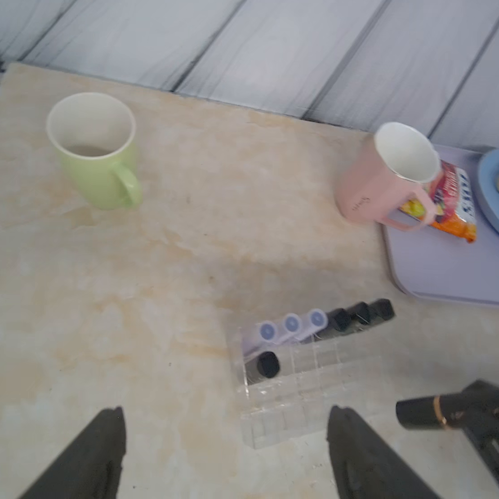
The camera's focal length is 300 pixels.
Q: If the hand keeps moving straight where it points, how far until the fingertips are level with the pink mug, in cm? Reply in plain English.
A: 26.2 cm forward.
Q: lateral delta fingertips to the pink mug
Report lengths in cm. Reply in plain English.
A: It comes to 20.0 cm to the right.
